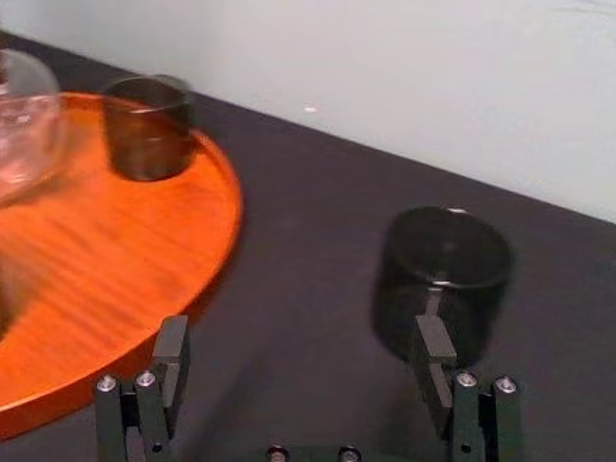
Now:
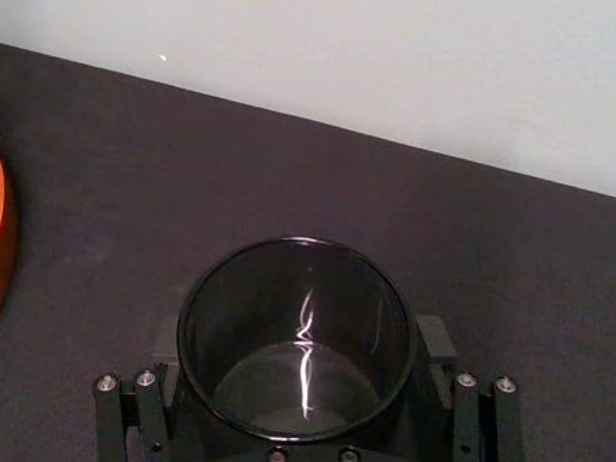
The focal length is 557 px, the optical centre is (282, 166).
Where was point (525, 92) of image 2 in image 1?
[578, 154]
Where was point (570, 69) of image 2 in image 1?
[610, 140]
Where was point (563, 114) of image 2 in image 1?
[604, 171]
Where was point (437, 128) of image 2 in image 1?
[513, 176]
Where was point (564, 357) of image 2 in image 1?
[603, 310]
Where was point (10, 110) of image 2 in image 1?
[206, 132]
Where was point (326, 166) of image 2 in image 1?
[436, 191]
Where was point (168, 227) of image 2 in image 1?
[336, 213]
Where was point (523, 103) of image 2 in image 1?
[577, 161]
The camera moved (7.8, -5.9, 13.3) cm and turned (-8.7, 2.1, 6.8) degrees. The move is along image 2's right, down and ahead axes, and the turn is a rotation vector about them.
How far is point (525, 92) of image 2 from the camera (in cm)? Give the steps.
Same point in image 1: (578, 154)
Lens distortion: small
With the camera's turn undone = (578, 154) rotated by (8.7, -2.1, -6.8) degrees = (549, 36)
Shift in y = 36 - 92 = -56 px
Pixels from centre = 36 - 166 = -130 px
Depth = (focal length * move down - pixels from centre * move ahead) / shift = (557 * (-5.9) - (-130) * 13.3) / (-56) = (-3286.3 - (-1729)) / (-56) = -1557.3 / (-56) = 27.8 cm
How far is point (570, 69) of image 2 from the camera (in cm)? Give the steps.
Same point in image 1: (610, 140)
Lens distortion: small
With the camera's turn undone = (610, 140) rotated by (8.7, -2.1, -6.8) degrees = (580, 18)
Shift in y = 18 - 69 = -51 px
Pixels from centre = 18 - 166 = -148 px
Depth = (focal length * move down - pixels from centre * move ahead) / shift = (557 * (-5.9) - (-148) * 13.3) / (-51) = (-3286.3 - (-1968.4)) / (-51) = -1317.9 / (-51) = 25.8 cm
